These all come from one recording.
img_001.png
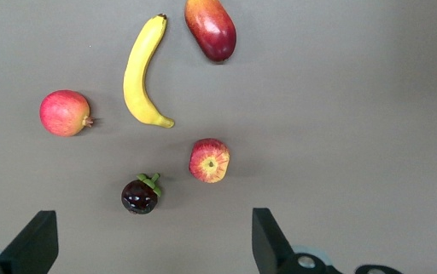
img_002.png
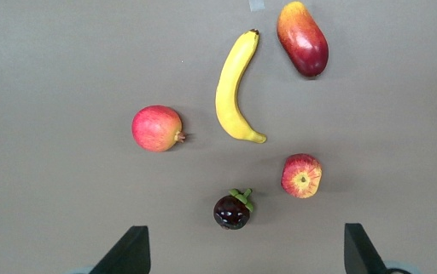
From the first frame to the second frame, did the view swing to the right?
no
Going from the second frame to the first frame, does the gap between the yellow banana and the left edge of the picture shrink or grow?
shrink
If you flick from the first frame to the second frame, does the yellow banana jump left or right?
right
